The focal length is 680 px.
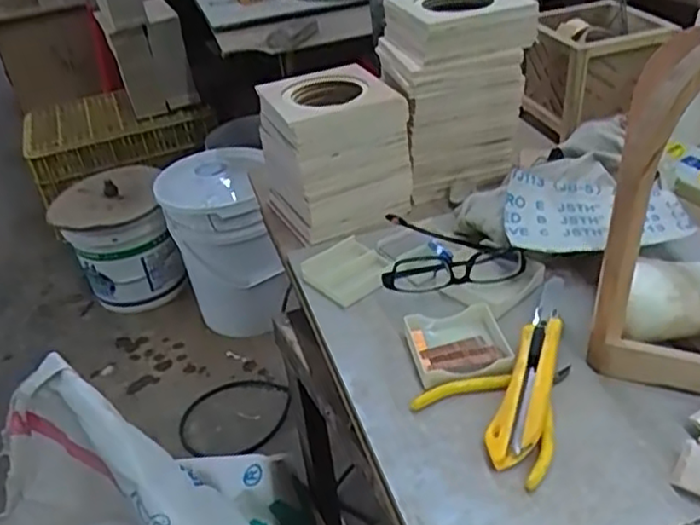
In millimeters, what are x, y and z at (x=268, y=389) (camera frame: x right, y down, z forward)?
(-187, 291, 1559)

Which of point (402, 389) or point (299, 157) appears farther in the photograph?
point (299, 157)

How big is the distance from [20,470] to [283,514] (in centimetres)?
34.3

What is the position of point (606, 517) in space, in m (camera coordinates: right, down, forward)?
(0.167, 0.166, 0.445)

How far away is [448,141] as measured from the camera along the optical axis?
0.755 metres

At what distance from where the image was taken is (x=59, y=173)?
2179 millimetres

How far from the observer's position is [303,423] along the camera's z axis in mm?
779

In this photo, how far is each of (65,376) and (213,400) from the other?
77.7cm

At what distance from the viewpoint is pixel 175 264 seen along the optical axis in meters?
1.790

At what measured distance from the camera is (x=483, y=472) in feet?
1.550

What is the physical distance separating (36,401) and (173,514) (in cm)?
23.5

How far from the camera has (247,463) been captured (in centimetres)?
87.0

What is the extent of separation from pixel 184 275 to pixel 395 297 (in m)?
1.275

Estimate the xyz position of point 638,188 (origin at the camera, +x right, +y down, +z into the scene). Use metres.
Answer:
(0.188, -0.048, 0.446)

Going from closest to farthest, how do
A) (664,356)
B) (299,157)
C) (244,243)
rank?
(664,356) < (299,157) < (244,243)

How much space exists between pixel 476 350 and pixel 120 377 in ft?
4.041

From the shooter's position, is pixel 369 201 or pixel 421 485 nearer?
pixel 421 485

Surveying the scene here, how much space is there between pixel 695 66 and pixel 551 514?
0.295 metres

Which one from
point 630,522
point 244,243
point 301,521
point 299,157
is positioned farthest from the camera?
point 244,243

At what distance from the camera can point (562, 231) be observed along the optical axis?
642 mm

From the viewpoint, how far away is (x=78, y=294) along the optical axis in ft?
6.274

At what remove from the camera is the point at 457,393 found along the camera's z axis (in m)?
0.533

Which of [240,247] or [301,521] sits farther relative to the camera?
[240,247]
